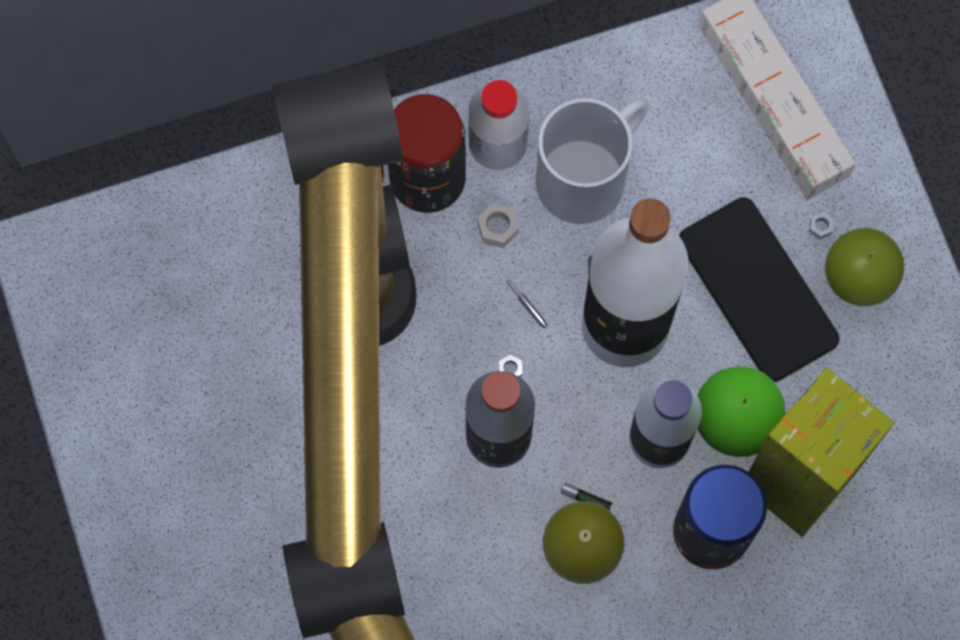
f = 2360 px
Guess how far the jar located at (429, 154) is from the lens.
194 cm
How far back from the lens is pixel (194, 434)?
201 cm
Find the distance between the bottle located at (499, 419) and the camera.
188 cm
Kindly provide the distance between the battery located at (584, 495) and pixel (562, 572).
8 cm
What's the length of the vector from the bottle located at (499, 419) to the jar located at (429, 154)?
23 cm
